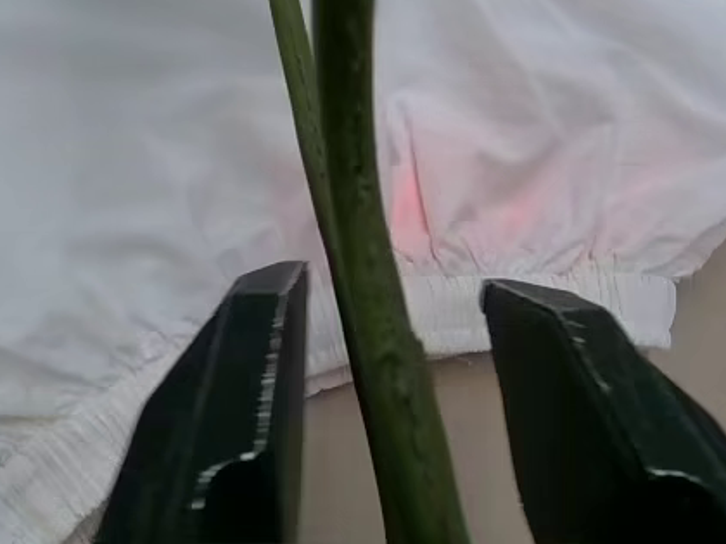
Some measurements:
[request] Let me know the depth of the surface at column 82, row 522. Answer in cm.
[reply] roughly 17.9 cm
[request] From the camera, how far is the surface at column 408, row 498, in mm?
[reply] roughly 75 mm
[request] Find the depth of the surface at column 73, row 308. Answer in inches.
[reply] roughly 8.1 in
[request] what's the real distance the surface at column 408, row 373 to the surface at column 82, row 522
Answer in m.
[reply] roughly 0.141 m
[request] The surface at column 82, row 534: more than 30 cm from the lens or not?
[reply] no
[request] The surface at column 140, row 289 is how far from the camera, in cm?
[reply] roughly 21.1 cm
